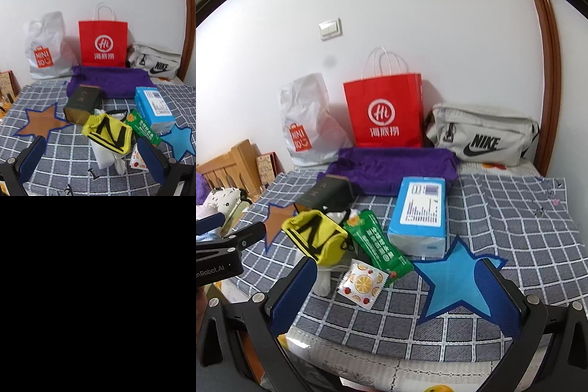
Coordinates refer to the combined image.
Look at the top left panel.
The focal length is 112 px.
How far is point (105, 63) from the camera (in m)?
0.534
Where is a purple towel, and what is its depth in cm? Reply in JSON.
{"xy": [111, 81], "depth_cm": 49.3}
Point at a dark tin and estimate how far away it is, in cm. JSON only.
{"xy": [82, 103], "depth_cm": 29.6}
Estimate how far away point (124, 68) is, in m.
0.531
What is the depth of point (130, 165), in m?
0.219
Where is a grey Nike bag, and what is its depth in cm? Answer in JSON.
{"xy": [155, 61], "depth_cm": 48.4}
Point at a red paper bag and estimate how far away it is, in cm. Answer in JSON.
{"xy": [103, 43], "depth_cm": 46.7}
